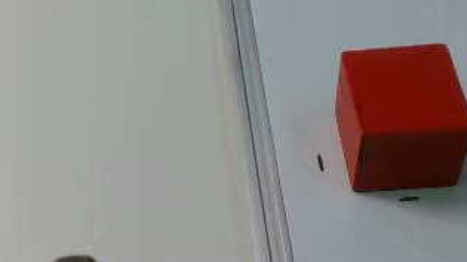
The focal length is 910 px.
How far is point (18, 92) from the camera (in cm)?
50.9
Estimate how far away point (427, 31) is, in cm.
51.3
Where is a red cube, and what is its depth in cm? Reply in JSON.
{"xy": [402, 116], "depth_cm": 40.9}
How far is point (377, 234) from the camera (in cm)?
43.0
